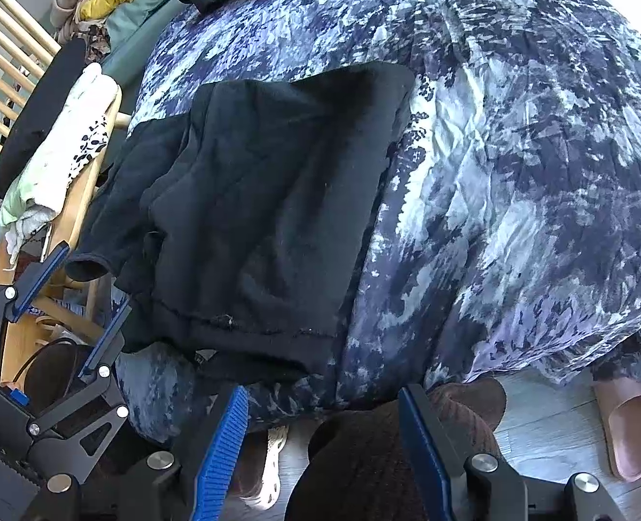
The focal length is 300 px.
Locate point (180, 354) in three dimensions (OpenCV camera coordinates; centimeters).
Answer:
(-13.8, 9.1, 26.7)

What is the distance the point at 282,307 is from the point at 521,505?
0.596 ft

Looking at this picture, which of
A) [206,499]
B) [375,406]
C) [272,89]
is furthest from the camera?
[272,89]

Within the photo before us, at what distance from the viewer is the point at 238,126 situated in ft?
0.926

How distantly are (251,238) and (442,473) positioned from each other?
207 millimetres

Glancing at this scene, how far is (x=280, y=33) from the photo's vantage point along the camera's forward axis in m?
0.334

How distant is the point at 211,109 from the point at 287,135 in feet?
0.333

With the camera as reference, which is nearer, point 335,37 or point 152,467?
point 152,467

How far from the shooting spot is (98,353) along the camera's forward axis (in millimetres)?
194

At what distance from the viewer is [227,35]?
388 mm

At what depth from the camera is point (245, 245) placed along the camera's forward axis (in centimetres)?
23.5

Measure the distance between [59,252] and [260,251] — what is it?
18.1 cm

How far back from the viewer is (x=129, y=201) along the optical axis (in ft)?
1.027

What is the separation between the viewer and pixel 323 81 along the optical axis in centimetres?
25.1

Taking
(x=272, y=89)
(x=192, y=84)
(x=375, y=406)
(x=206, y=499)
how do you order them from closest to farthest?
1. (x=206, y=499)
2. (x=375, y=406)
3. (x=272, y=89)
4. (x=192, y=84)

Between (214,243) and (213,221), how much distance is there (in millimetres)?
25

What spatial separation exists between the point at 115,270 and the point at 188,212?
0.397ft

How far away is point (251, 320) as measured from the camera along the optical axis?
21.5 cm

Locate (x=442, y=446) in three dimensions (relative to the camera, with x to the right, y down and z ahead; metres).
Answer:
(0.034, 0.051, 0.068)

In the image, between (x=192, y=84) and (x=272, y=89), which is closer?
(x=272, y=89)

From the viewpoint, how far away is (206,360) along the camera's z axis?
25.0 cm

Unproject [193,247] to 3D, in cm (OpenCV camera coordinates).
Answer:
(-11.4, -1.3, 25.9)

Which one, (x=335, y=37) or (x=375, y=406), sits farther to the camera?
(x=335, y=37)
